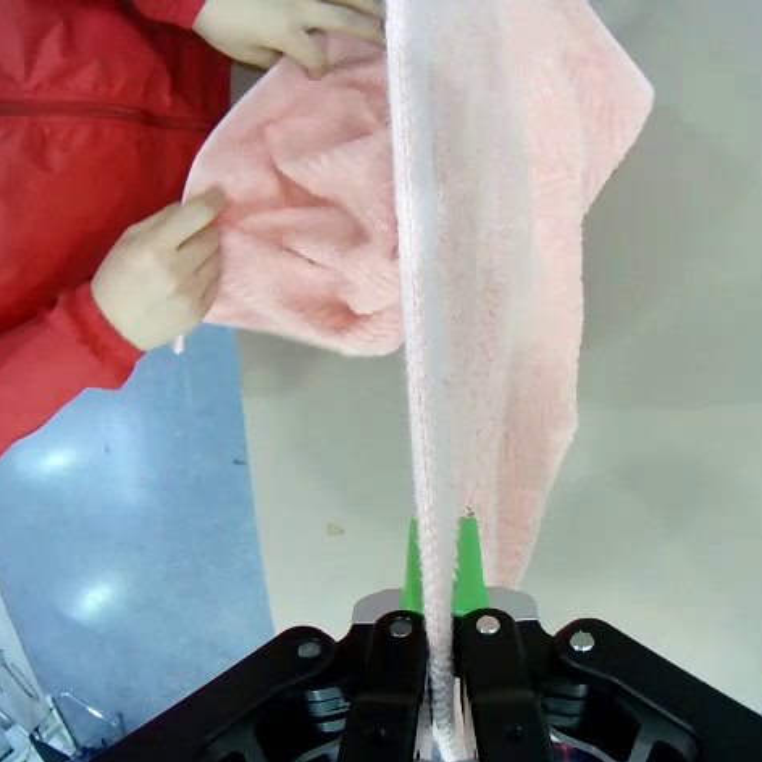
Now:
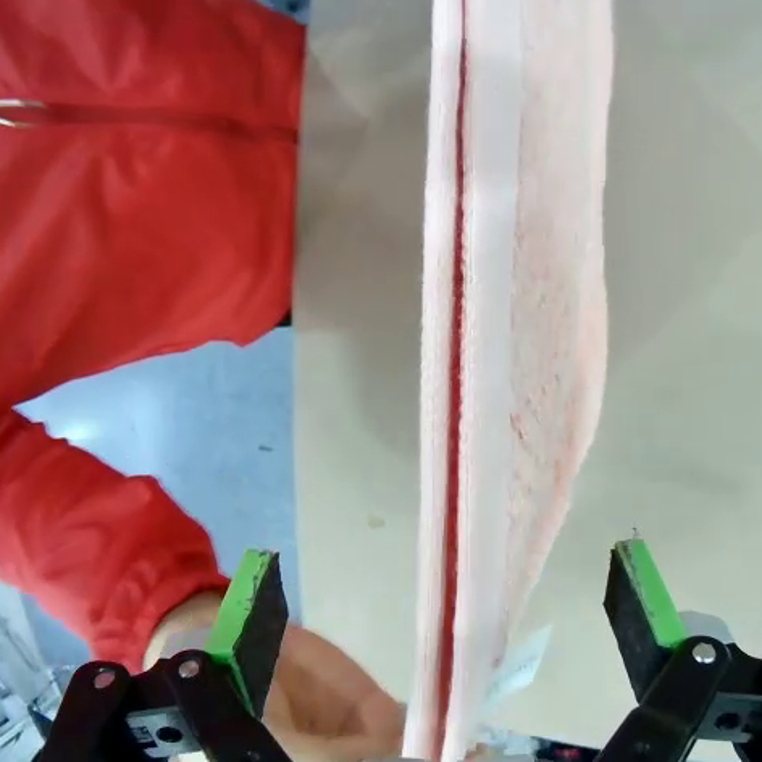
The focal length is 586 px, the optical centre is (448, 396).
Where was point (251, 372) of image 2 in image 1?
[220, 386]
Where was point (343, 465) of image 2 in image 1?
[299, 476]
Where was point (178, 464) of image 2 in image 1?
[156, 483]
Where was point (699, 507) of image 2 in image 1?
[659, 496]
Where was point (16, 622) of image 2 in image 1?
[12, 652]
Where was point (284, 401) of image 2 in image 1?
hidden
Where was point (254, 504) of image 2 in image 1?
[233, 518]
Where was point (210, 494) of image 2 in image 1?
[190, 511]
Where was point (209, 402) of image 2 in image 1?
[181, 419]
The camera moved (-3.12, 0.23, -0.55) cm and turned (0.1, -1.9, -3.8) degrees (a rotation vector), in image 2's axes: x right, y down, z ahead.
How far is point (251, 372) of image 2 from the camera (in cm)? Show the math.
Match in image 1: (220, 386)
Lens distortion: too large to triangulate
Depth by eye ~ 171.9 cm
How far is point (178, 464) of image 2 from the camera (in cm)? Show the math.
Match in image 1: (156, 483)
Lens distortion: too large to triangulate
Depth by eye ~ 193.1 cm
